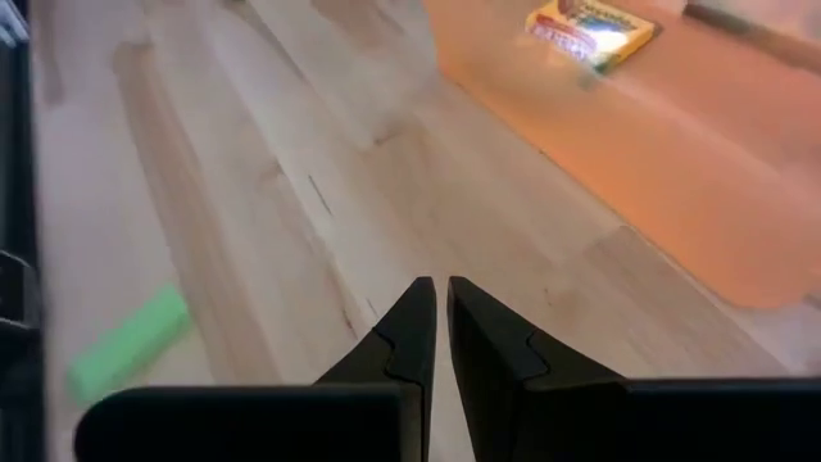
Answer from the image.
breadth of the green eraser located at (130, 347): 0.023 m
the green eraser located at (130, 347) depth (from camera): 0.189 m
